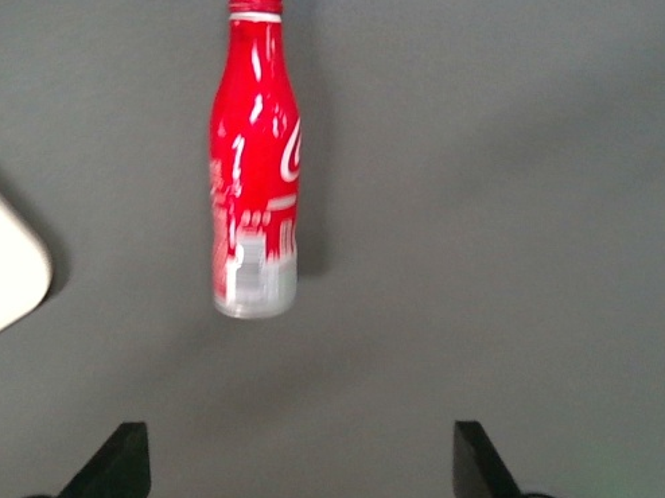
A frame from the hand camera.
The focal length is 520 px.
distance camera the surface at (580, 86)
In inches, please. 12.5 inches
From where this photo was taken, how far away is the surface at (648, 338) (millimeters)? 388 millimeters
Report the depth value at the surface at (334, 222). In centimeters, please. 34.1 centimeters
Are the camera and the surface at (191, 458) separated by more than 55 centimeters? no
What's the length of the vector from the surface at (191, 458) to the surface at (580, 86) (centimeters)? 38.3 centimeters
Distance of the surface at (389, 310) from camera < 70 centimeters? yes
